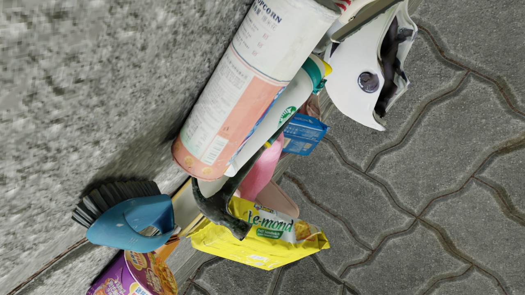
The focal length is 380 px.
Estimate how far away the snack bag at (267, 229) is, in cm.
72.3
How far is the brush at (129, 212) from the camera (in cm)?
38.6
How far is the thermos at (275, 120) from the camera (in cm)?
54.4
